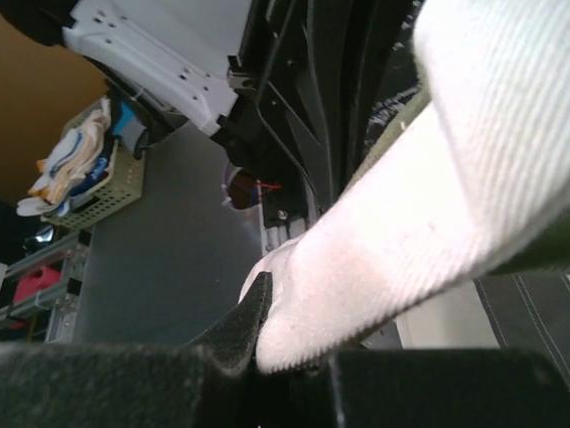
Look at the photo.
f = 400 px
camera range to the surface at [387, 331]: 42.4 centimeters.
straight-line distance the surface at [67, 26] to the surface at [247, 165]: 26.1 centimeters.
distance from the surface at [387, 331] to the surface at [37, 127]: 104.8 centimeters.
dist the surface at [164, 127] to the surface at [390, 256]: 87.1 centimeters.
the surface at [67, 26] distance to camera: 42.7 centimeters.
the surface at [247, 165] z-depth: 56.0 centimeters.
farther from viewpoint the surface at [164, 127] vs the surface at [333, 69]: The surface at [164, 127].
